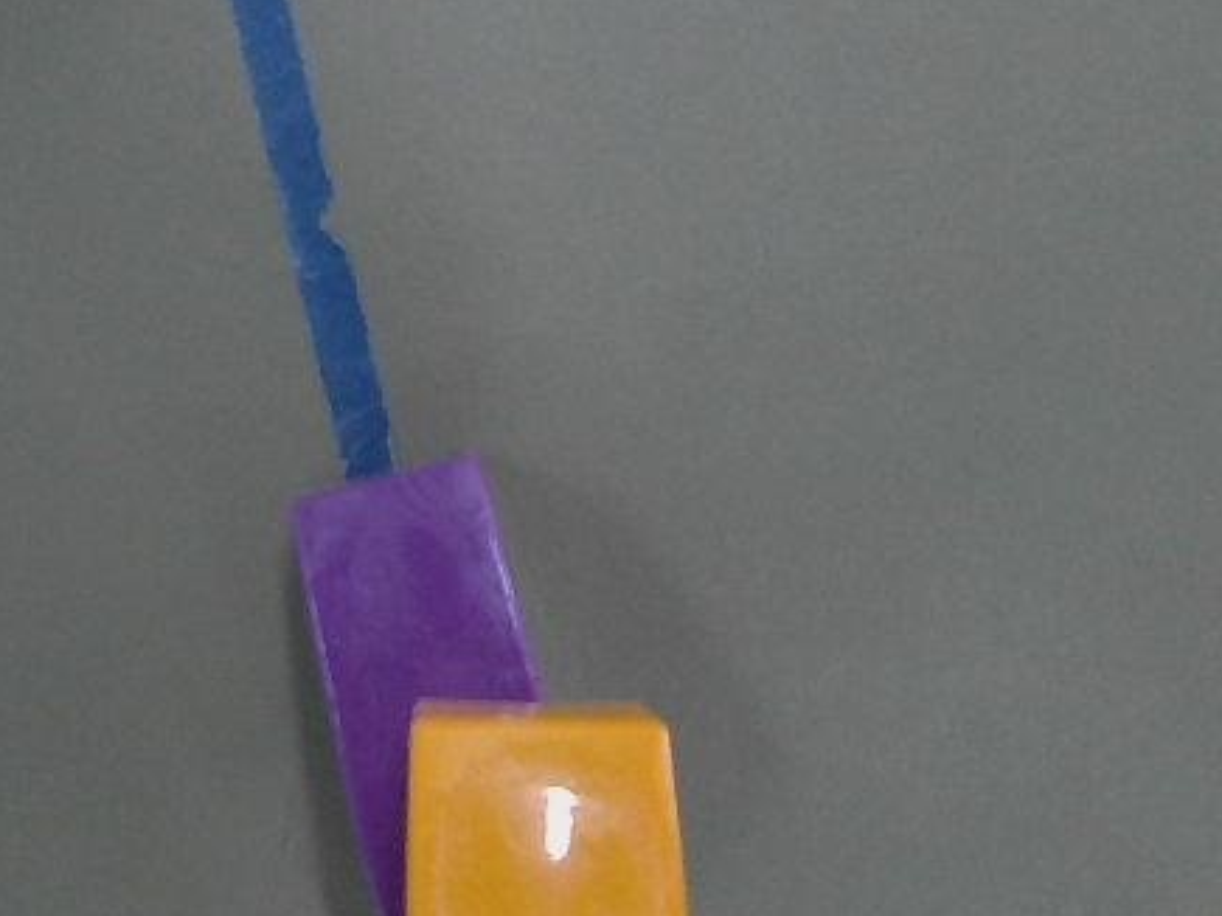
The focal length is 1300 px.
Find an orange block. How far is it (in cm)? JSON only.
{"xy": [543, 911], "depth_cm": 14.8}
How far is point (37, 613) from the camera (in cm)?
22.4
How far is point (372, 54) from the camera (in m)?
0.229
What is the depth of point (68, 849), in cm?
22.2
